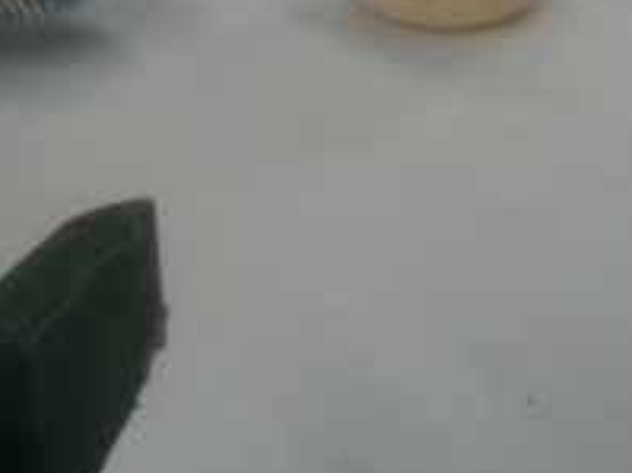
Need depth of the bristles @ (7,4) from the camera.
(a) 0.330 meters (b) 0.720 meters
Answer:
(a) 0.330 meters
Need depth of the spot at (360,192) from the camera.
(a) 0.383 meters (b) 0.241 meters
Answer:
(b) 0.241 meters
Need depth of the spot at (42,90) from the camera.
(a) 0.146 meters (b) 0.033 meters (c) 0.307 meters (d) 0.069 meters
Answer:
(c) 0.307 meters
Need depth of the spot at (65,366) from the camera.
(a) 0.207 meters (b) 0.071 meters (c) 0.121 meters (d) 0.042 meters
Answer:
(b) 0.071 meters
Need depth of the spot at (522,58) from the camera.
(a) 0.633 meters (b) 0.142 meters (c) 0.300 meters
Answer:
(c) 0.300 meters
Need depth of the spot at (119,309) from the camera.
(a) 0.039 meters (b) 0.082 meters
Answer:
(b) 0.082 meters
